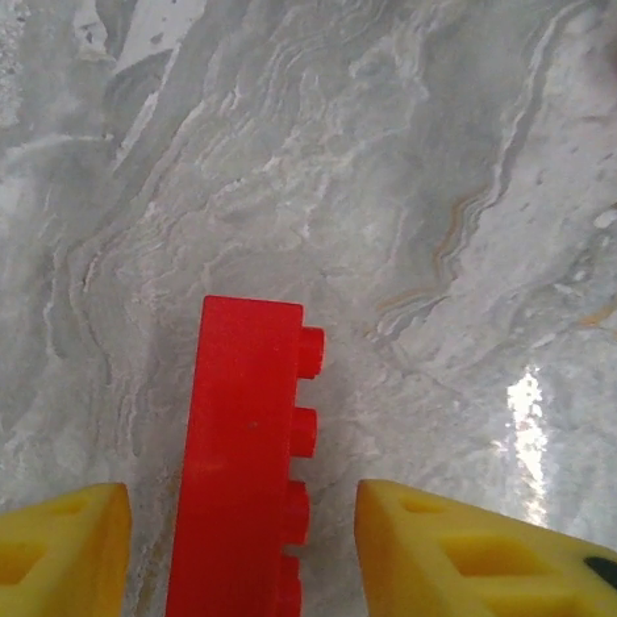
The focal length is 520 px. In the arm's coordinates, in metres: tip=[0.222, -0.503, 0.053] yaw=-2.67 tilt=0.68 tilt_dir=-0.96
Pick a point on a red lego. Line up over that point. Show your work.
Red lego: pixel (242, 512)
Spot straight below the gripper: (240, 510)
Gap right in the picture ~ 0.000 m
Gap up in the picture ~ 0.000 m
Picture right, in the arm's axes = (cos(yaw), sin(yaw)) = (cos(-2.67), sin(-2.67)) = (-0.891, -0.454)
Picture up, in the arm's axes = (-sin(yaw), cos(yaw)) = (0.454, -0.891)
Move = gap right * picture right + gap up * picture up = 0.000 * (-0.891, -0.454) + 0.000 * (0.454, -0.891) = (0.000, 0.000) m
Goal = tip + move = (0.222, -0.503) + (0.000, 0.000) = (0.222, -0.503) m
Distance to move = sqrt(0.000**2 + 0.000**2) = 0.000 m
Lined up before the move (within 0.02 m)? 0.000 < 0.02, so yes
